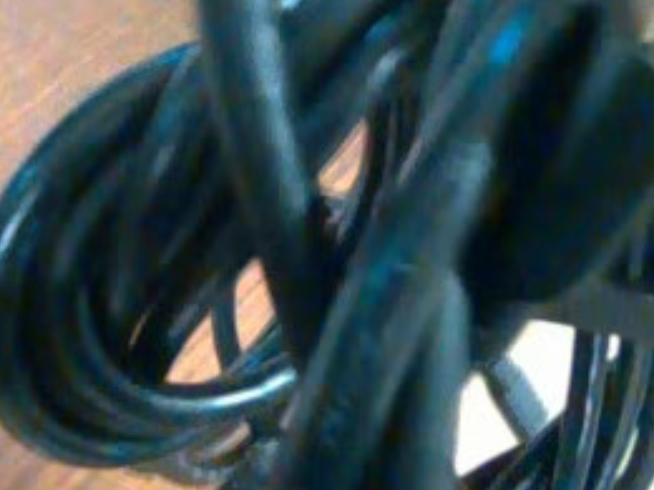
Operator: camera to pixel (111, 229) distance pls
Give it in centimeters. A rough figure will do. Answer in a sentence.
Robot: Seen from the camera, pixel (111, 229) lies at a depth of 11cm.
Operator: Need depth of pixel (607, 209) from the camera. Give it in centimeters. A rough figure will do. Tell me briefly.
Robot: The photo places pixel (607, 209) at a depth of 8cm.
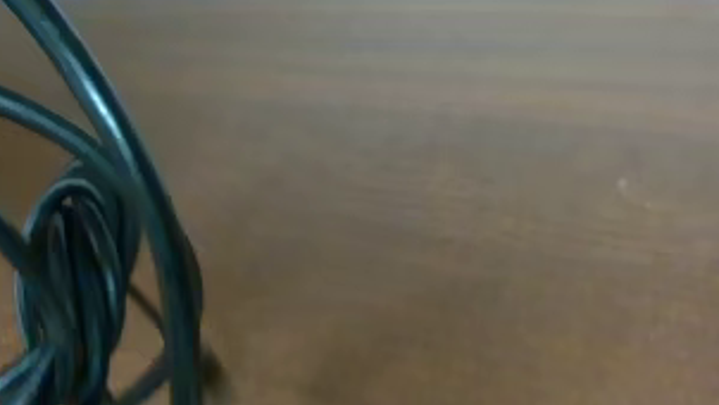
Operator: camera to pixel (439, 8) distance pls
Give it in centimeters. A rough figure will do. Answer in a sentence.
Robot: Seen from the camera, pixel (439, 8) lies at a depth of 65cm.
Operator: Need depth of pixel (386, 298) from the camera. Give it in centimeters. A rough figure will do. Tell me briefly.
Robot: The photo places pixel (386, 298) at a depth of 46cm.
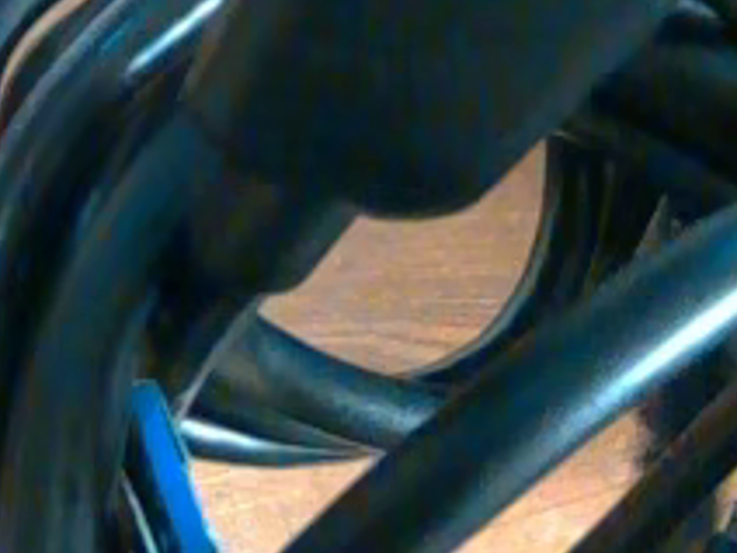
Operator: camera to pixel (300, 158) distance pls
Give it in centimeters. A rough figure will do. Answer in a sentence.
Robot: Seen from the camera, pixel (300, 158) lies at a depth of 8cm.
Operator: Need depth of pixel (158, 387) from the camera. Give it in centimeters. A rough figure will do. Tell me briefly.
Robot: The photo places pixel (158, 387) at a depth of 9cm.
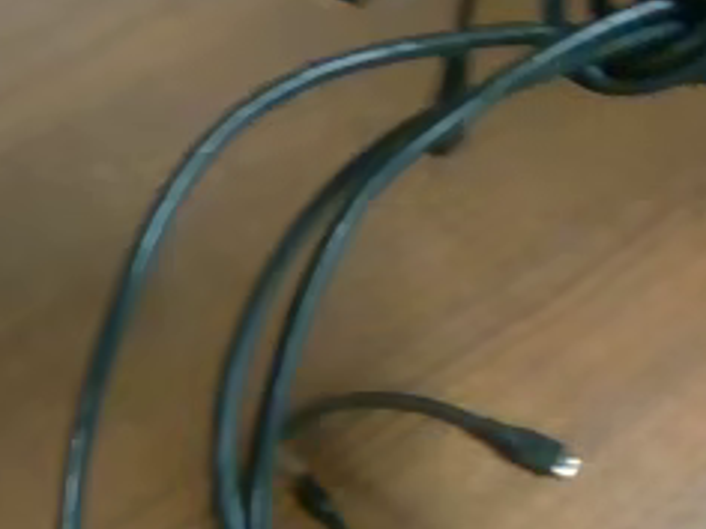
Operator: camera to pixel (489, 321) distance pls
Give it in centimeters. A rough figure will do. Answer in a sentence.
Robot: Seen from the camera, pixel (489, 321) lies at a depth of 52cm.
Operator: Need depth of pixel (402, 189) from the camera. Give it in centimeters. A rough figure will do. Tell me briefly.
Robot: The photo places pixel (402, 189) at a depth of 56cm.
